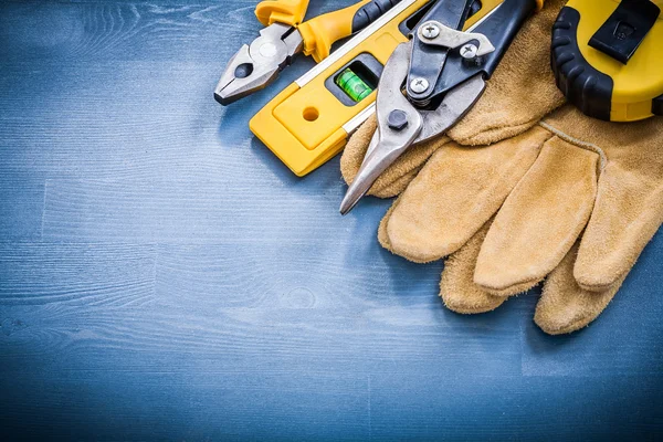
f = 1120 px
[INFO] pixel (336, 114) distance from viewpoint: 19.7 inches
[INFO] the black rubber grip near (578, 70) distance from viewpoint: 18.7 inches
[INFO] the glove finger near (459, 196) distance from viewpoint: 19.0 inches
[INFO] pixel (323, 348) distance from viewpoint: 19.4 inches
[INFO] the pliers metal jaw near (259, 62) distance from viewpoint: 20.1 inches
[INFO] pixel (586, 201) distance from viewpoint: 18.5 inches
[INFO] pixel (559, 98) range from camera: 19.3 inches
